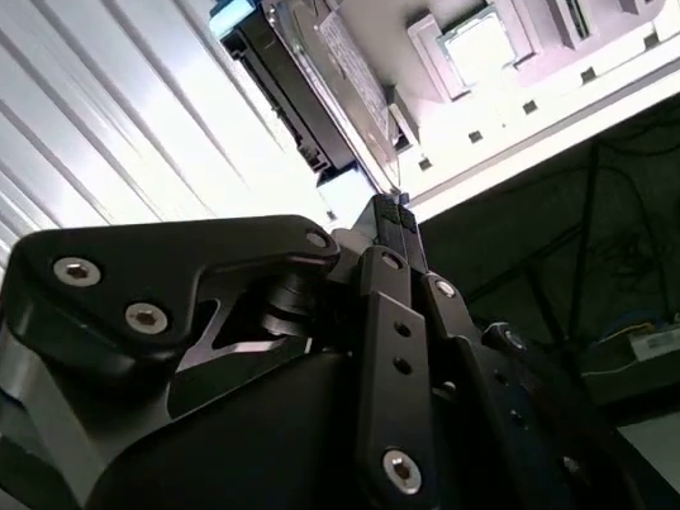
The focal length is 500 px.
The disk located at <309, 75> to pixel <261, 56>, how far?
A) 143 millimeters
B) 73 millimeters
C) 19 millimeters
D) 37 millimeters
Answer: C
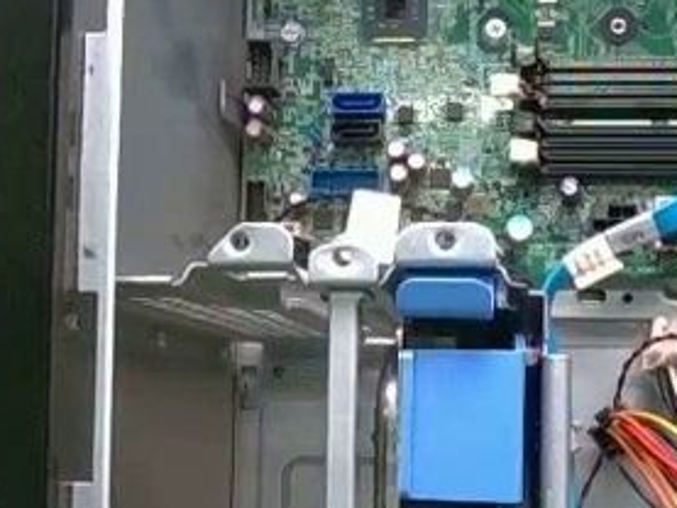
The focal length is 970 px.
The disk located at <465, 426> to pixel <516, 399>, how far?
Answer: 10 millimeters
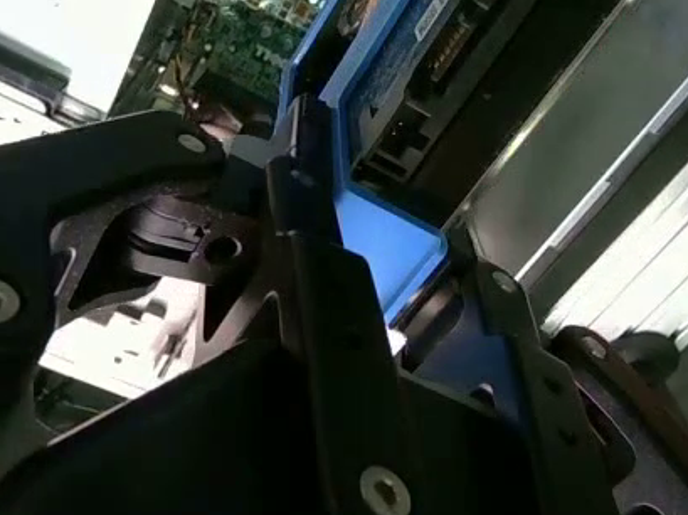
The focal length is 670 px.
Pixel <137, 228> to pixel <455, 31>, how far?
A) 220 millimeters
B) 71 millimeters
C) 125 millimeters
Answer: B
